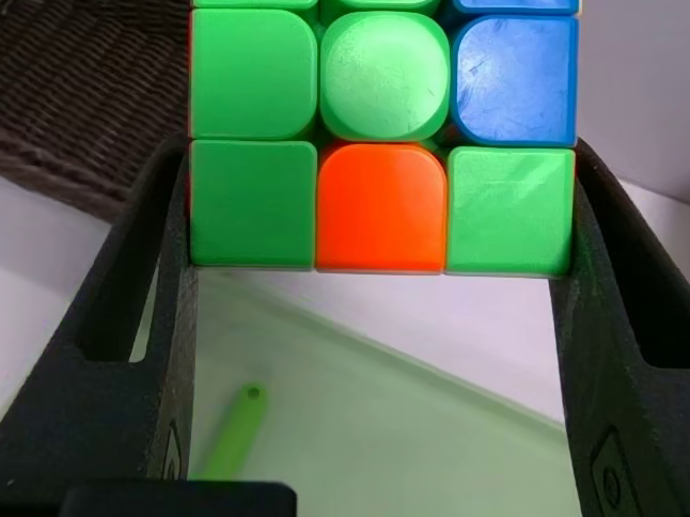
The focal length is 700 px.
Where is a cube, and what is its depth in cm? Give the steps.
Location: (510, 218)
Edges: (508, 274), (511, 148)
Span in the image = sqrt((511 - 508)^2 + (274 - 148)^2) = 126 px
Physical span ≈ 2.0 cm
Distance from the camera = focal length * physical span / span in the image = 700 * 2.0 / 126 = 11.1 cm
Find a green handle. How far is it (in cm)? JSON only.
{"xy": [244, 416], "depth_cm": 31.7}
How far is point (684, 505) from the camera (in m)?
0.066
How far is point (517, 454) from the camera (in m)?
0.320
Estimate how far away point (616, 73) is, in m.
0.364
